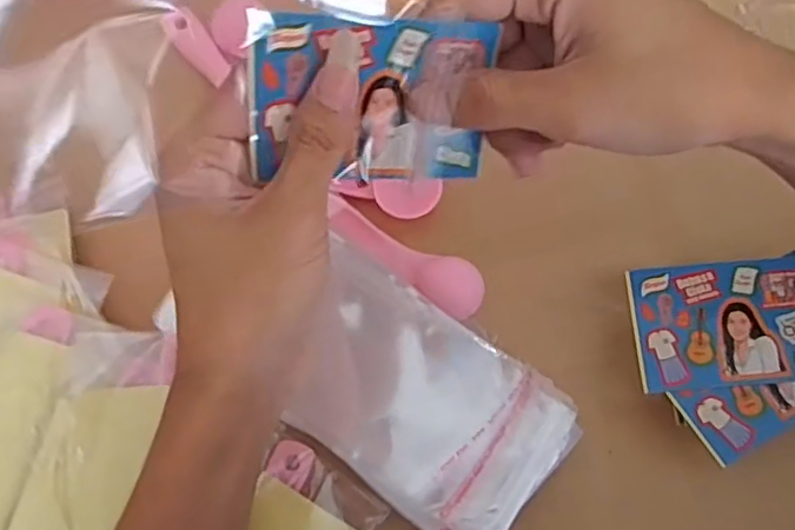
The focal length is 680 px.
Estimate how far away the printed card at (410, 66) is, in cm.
25.3
